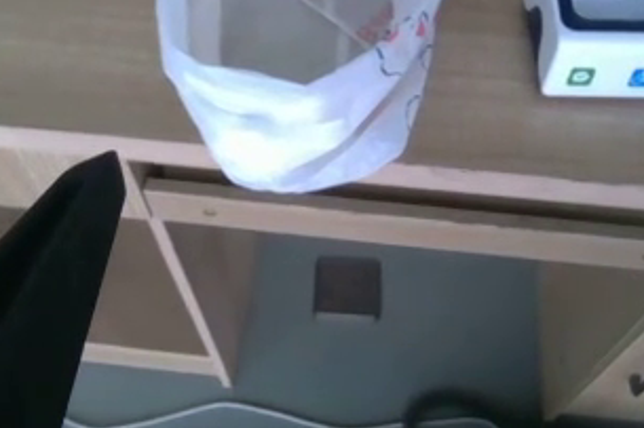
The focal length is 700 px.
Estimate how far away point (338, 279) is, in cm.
120.7
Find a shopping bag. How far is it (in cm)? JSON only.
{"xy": [290, 20], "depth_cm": 55.6}
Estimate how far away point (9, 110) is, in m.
0.51
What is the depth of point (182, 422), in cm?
109.7
